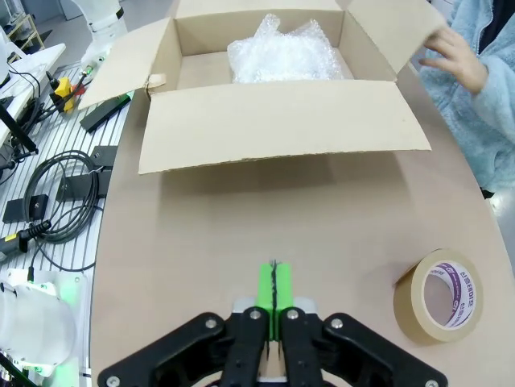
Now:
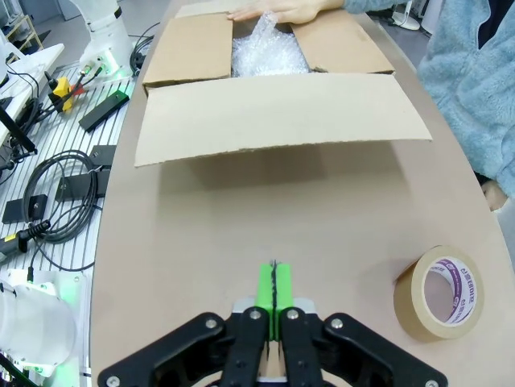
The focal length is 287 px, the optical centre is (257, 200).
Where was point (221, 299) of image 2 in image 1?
[221, 300]
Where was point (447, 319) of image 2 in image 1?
[447, 323]
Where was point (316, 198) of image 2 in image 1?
[317, 201]
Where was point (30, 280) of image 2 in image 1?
[31, 280]
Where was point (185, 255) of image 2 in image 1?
[186, 257]
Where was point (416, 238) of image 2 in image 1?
[416, 241]
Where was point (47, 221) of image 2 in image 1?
[48, 221]
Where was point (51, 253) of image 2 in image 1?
[52, 253]
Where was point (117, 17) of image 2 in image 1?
[119, 17]
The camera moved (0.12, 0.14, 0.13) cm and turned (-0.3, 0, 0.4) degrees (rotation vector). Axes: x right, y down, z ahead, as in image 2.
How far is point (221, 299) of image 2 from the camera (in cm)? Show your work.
Same point in image 1: (221, 300)
Lens distortion: small
Corrected for the turn = (221, 300) rotated by (0.3, 0, -0.4) degrees = (222, 299)
Parallax in x = 222 - 221 = 1 px, too small to triangulate
Depth ≈ 31.3 cm
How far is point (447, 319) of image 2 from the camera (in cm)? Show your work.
Same point in image 1: (447, 323)
Lens distortion: too large to triangulate
Depth ≈ 28.3 cm
